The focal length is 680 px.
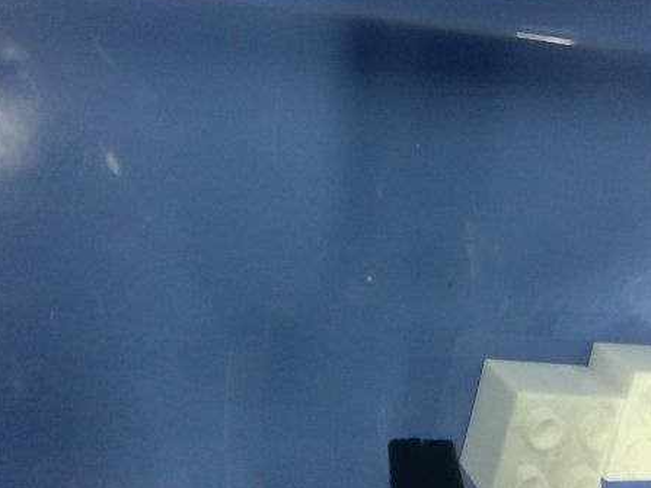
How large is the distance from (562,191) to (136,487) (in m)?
0.131

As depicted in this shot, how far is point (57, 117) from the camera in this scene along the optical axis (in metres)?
0.142

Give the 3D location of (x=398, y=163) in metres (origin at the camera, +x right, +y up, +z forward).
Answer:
(0.017, 0.019, 0.160)

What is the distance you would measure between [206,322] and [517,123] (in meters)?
0.089

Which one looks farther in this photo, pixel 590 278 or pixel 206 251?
pixel 590 278

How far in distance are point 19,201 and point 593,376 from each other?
148 mm

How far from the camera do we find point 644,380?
0.561 ft

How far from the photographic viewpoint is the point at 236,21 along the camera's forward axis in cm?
14.3

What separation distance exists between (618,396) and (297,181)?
99 millimetres

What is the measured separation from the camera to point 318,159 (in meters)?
0.156

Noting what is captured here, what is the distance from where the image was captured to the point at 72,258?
15.1 centimetres

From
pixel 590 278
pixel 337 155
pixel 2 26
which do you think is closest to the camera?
pixel 2 26

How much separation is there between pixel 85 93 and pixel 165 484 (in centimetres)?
9.6

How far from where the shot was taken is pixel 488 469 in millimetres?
174

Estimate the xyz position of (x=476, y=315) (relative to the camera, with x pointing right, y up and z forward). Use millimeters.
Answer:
(40, -19, 177)

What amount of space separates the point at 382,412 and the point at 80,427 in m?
0.074

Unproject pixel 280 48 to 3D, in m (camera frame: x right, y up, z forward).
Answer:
(-0.010, 0.042, 0.147)

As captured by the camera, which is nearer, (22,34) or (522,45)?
(22,34)

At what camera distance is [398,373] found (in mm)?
177

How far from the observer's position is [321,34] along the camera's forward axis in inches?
5.81

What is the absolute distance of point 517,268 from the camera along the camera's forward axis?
6.89 inches

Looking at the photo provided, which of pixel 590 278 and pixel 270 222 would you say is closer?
pixel 270 222

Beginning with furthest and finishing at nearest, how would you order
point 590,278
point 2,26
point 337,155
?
point 590,278 > point 337,155 > point 2,26
